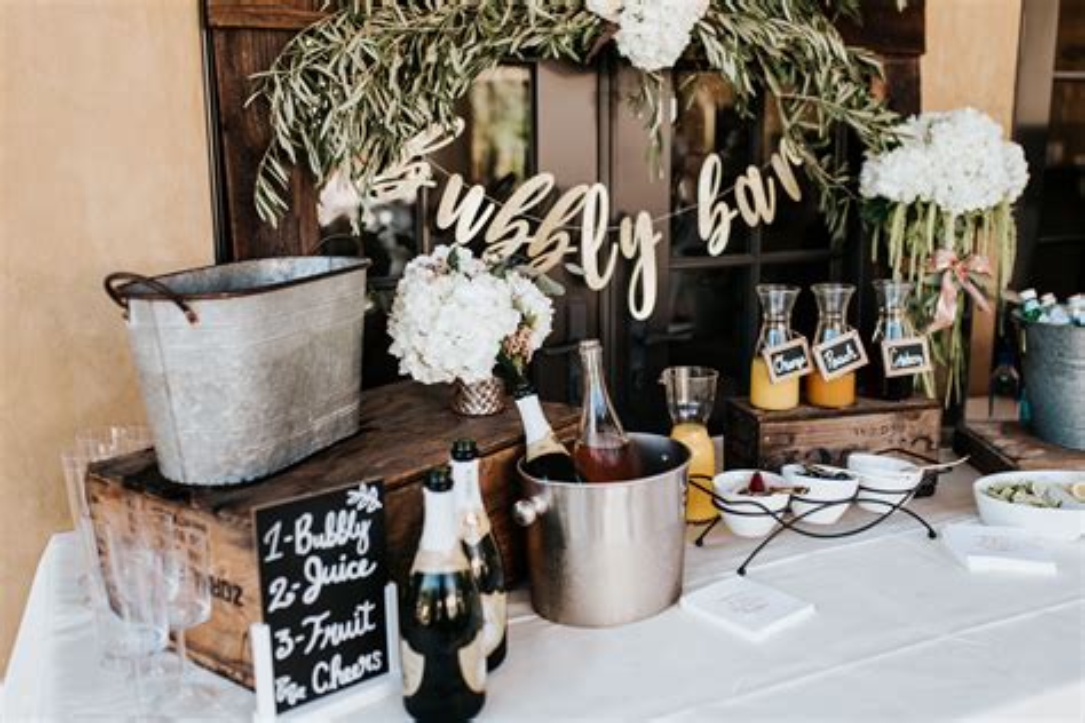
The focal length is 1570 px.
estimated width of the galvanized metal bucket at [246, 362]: 0.30 m.
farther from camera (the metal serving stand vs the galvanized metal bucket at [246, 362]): The metal serving stand.
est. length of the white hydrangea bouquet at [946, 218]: 0.49 m.
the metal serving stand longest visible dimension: 0.41 m.
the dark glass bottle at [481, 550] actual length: 0.29 m.
